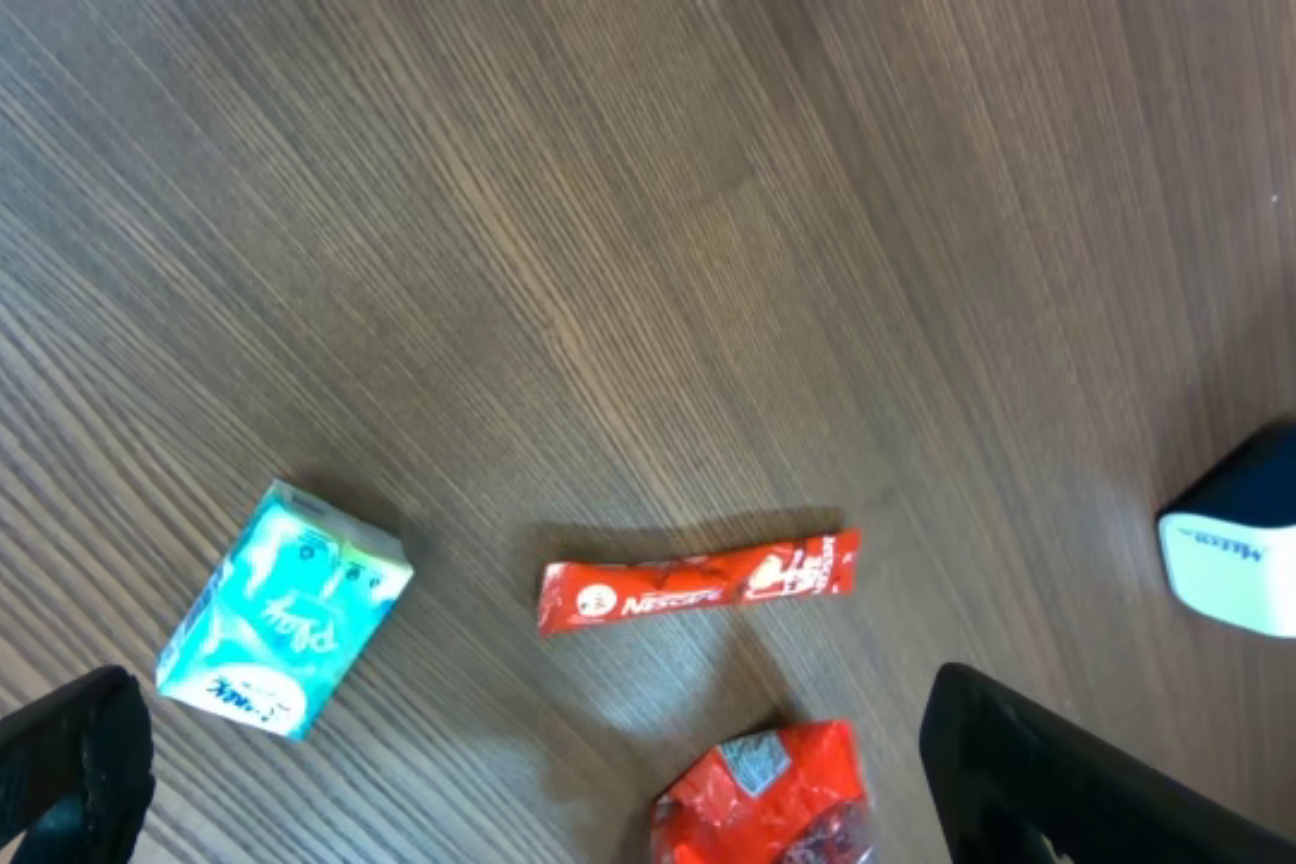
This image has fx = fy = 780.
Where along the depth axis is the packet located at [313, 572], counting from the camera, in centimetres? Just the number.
24.4
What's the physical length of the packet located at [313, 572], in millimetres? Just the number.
74
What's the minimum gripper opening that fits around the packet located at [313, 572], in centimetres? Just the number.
5.2
